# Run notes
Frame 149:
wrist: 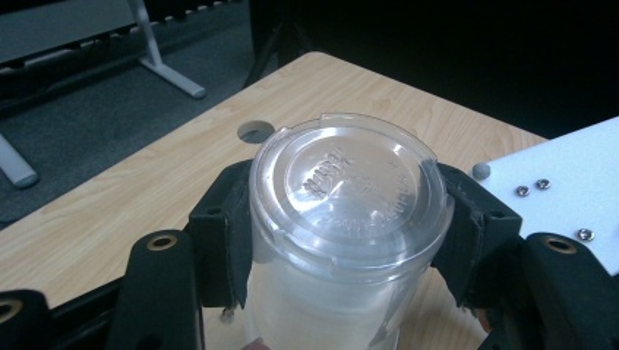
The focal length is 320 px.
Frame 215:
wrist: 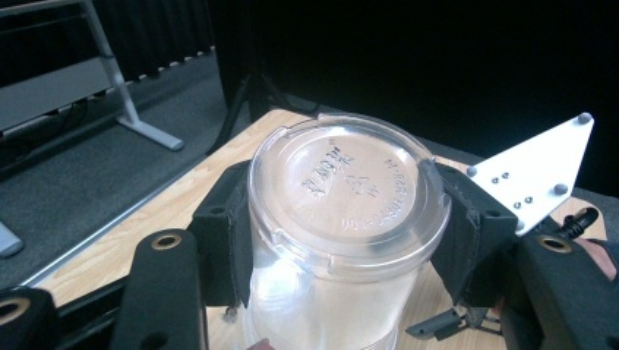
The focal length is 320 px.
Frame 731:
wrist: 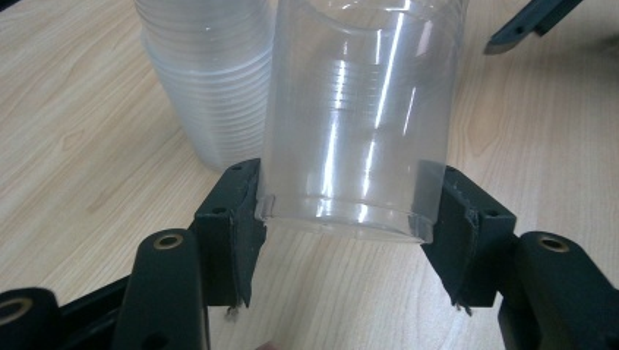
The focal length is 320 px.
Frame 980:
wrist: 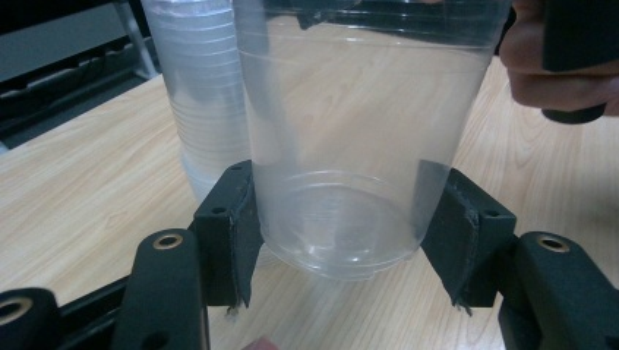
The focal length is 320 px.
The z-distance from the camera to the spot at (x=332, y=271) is 8.9 centimetres.
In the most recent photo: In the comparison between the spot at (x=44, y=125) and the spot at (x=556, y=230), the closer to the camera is the spot at (x=556, y=230).
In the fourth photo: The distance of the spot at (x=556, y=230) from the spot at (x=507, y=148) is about 10.2 centimetres.
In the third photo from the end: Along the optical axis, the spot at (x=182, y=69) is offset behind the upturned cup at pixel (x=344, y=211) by 223.3 centimetres.
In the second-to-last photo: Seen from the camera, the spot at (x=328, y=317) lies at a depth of 17.7 centimetres.
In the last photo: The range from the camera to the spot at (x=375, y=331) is 20.1 centimetres.
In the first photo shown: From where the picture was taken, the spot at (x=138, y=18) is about 143.1 centimetres away.
